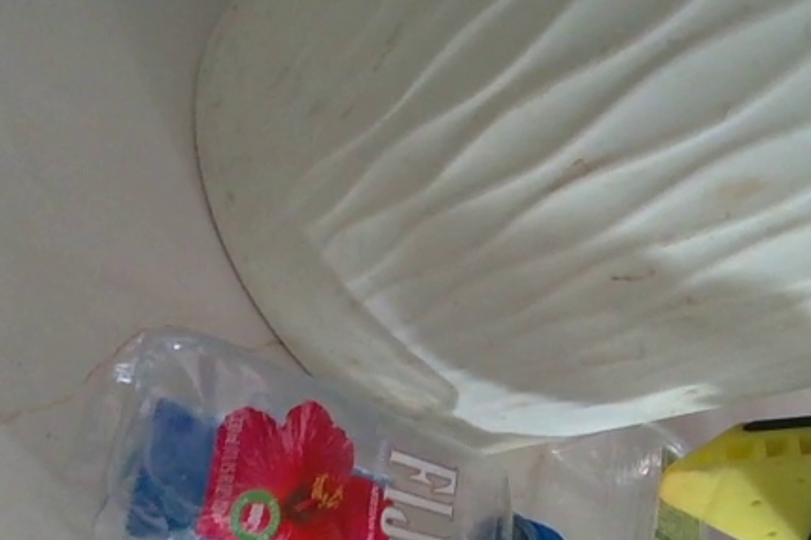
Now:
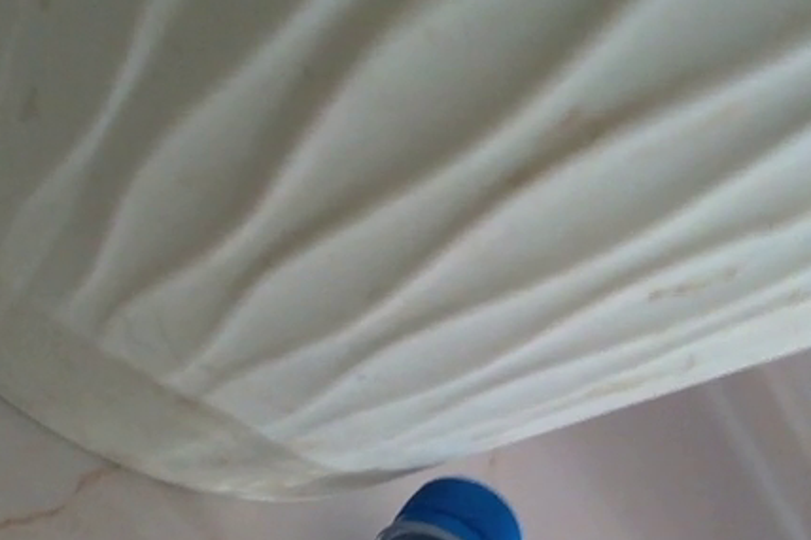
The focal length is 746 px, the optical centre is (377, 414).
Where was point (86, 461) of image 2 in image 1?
[273, 341]
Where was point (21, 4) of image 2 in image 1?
[366, 70]
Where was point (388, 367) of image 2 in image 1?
[472, 296]
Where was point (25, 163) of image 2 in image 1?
[332, 140]
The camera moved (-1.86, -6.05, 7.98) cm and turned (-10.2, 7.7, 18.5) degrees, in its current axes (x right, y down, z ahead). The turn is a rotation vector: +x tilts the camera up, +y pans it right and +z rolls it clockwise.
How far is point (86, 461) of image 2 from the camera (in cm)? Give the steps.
Same point in image 1: (273, 341)
Lens distortion: small
Corrected for the turn = (273, 341) rotated by (10.2, -7.7, -18.5) degrees = (124, 257)
Parallax in y = 257 − 461 = -204 px
Pixels from centre = 257 − 414 = -157 px
Depth = (focal length × move down − pixels from centre × move ahead) / parallax = (746 × (-6.05) − (-157) × 7.98) / (-204) = (-4513.3 − (-1252.86)) / (-204) = -3260.44 / (-204) = 16.0 cm
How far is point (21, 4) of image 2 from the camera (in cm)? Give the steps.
Same point in image 1: (366, 70)
Lens distortion: small
Corrected for the turn = (366, 70) rotated by (10.2, -7.7, -18.5) degrees = (113, -73)
Parallax in x = 113 − 21 = 92 px
Pixels from centre = 113 − 377 = -264 px
Depth = (focal length × move right − pixels from centre × move ahead) / parallax = (746 × (-1.86) − (-264) × 7.98) / 92 = (-1387.56 − (-2106.72)) / 92 = 719.16 / 92 = 7.8 cm
